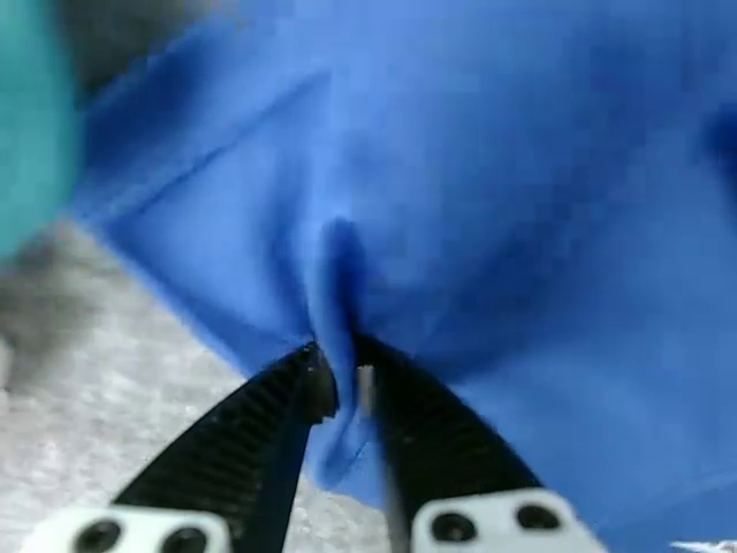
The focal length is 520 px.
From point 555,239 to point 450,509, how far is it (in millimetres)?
53

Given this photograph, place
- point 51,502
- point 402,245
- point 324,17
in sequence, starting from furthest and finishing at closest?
point 51,502 → point 402,245 → point 324,17

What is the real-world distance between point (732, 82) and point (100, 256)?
0.371 feet

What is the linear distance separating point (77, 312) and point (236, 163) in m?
0.052

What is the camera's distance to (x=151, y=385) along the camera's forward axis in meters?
0.122

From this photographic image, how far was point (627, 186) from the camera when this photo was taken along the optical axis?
0.093 metres

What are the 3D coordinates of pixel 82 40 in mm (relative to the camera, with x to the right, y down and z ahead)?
(-42, -35, 81)

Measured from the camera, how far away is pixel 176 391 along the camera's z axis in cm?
12.3

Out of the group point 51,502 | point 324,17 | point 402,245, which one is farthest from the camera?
point 51,502

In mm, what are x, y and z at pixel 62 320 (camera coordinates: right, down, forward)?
(-62, 11, 112)

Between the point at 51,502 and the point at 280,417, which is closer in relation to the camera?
the point at 280,417

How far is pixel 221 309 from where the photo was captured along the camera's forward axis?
4.20 inches

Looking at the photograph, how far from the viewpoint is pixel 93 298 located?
0.355 ft

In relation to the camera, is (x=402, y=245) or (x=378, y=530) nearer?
(x=402, y=245)

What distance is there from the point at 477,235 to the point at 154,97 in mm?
60

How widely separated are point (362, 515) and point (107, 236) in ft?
0.356

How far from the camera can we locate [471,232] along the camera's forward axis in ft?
0.319

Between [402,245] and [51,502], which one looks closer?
[402,245]

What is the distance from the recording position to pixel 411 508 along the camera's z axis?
7.9 cm

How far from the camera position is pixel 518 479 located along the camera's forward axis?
8.4 cm

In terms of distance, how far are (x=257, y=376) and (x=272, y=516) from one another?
29 millimetres

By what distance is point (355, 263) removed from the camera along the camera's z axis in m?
0.100

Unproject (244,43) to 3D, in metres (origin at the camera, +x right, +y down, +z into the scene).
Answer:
(-0.017, -0.034, 0.079)
